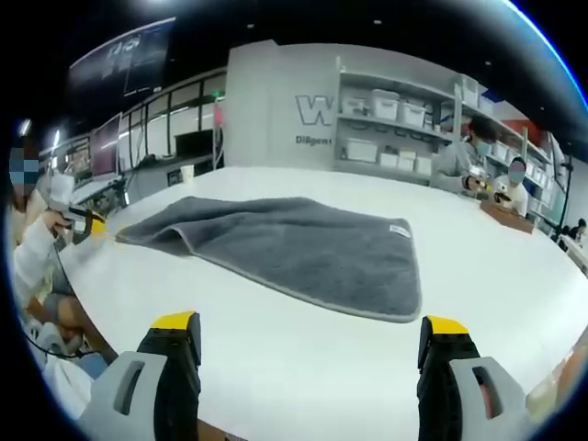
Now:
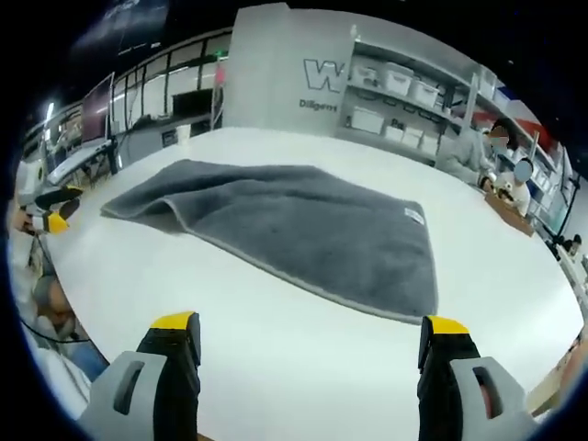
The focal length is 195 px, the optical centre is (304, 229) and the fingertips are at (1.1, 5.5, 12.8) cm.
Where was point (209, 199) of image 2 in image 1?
[213, 228]
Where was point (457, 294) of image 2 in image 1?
[445, 295]
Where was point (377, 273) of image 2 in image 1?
[360, 281]
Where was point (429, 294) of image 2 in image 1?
[412, 297]
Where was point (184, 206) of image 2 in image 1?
[190, 232]
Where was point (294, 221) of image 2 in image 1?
[287, 244]
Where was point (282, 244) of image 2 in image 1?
[277, 262]
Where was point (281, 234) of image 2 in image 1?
[277, 254]
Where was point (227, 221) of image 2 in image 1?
[228, 245]
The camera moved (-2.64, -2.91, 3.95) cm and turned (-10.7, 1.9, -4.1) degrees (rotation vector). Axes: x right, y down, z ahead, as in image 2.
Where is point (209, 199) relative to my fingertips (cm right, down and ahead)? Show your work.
Same point in image 1: (213, 228)
Lens distortion: too large to triangulate
Depth ≈ 29.7 cm
Right of the camera ≈ -16.0 cm
Down from the camera ≈ -5.0 cm
Offset = (right, down, depth) − fingertips = (-16.0, -5.0, 29.7) − (1.1, 5.5, 12.8) = (-17.1, -10.5, 16.9) cm
Between the fingers? no
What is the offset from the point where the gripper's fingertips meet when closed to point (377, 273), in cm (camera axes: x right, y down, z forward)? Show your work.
Same point in image 1: (360, 281)
Lens distortion: too large to triangulate
Depth ≈ 23.9 cm
Right of the camera ≈ 9.5 cm
Down from the camera ≈ 5.8 cm
Offset = (right, down, depth) − fingertips = (9.5, 5.8, 23.9) − (1.1, 5.5, 12.8) = (8.4, 0.3, 11.1) cm
Between the fingers? no
